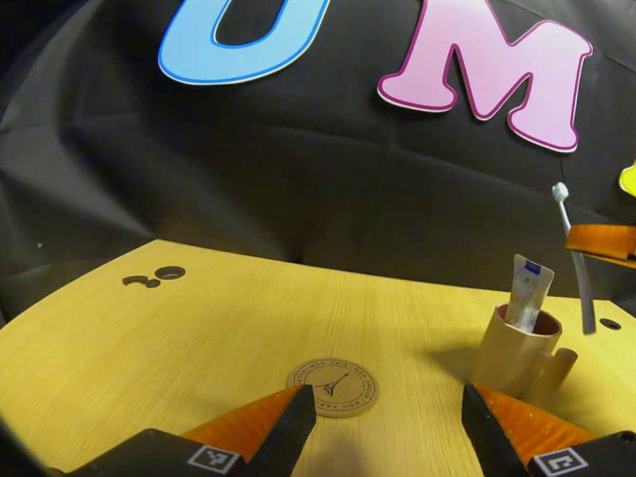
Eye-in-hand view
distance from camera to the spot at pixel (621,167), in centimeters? 34.5 centimeters
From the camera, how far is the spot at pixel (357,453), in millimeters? 170 millimeters
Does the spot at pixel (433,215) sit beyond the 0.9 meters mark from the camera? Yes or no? no
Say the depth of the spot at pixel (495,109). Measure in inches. 14.7 inches
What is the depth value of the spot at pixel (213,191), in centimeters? 49.5 centimeters
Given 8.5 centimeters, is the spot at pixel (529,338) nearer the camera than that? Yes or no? no
